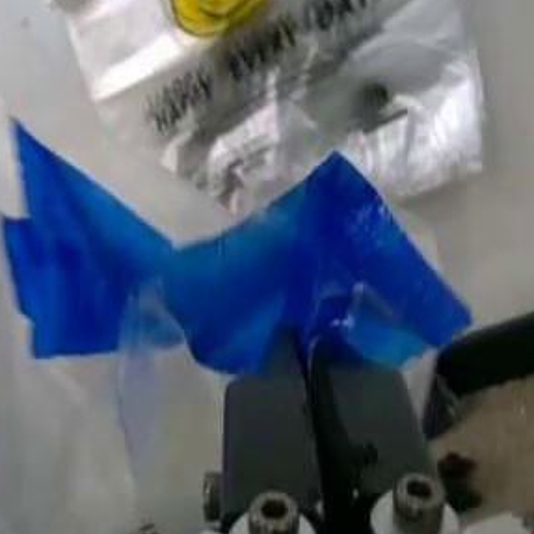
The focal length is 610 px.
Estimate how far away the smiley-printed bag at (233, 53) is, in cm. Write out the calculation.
Physical span ≈ 34.4 cm
Edges: (77, 53), (473, 53)
Span in pixels = 473 - 77 = 396 px
Depth = focal length × physical span / span in pixels = 610 × 34.4 / 396 = 53.0 cm
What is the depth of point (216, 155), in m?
0.530
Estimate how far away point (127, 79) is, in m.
0.545
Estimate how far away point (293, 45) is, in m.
0.477
